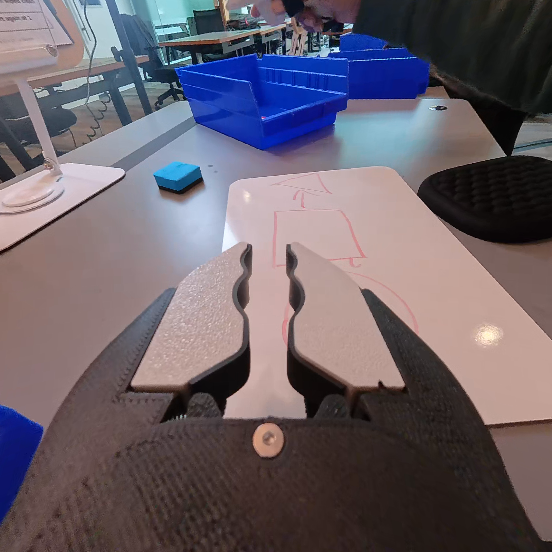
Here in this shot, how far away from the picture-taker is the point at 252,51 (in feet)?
11.568

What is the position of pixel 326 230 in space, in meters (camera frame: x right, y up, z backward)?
(0.053, 0.049, -0.276)

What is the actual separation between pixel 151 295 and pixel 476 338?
254mm

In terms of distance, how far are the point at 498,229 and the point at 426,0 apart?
282 millimetres

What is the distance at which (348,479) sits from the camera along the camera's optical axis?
4.7 centimetres

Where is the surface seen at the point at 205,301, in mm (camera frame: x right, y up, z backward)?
(-24, -8, -89)

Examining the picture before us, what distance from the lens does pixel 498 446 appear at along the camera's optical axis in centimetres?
14.4

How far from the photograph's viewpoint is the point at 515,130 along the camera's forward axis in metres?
0.801

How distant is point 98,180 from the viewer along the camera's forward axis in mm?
391

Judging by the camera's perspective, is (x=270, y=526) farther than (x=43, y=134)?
No

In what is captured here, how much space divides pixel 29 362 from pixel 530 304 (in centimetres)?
37.7

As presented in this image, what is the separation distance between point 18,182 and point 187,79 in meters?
0.358

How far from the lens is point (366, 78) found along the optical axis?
2.072 ft

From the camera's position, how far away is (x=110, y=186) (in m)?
0.384

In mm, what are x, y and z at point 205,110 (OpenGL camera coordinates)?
(-147, 345, -518)

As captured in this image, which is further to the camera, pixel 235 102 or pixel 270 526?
pixel 235 102

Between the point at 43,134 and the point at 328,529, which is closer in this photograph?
the point at 328,529

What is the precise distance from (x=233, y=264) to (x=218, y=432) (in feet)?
0.216

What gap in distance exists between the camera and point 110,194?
14.35 inches

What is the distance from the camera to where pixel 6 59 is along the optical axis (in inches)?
10.22
